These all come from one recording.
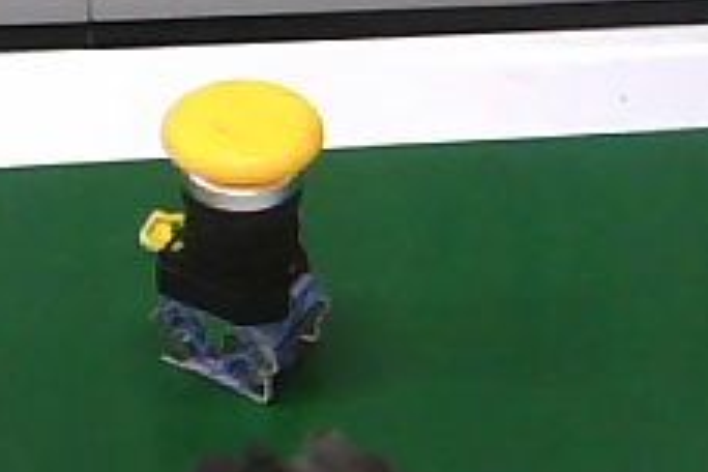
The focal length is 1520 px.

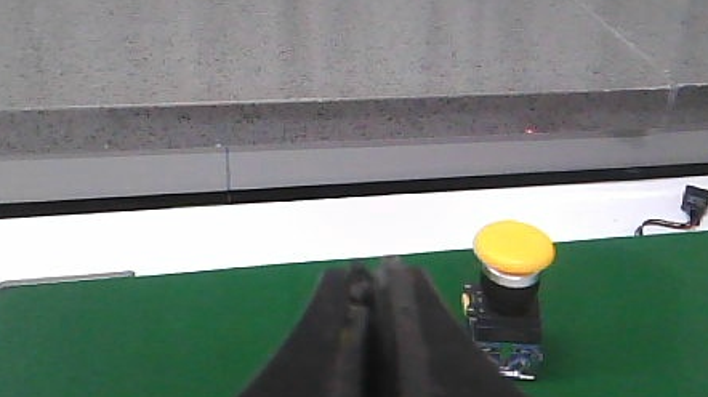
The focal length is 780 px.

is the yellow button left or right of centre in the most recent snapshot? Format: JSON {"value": "right"}
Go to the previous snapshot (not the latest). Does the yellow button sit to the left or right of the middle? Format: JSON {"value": "left"}
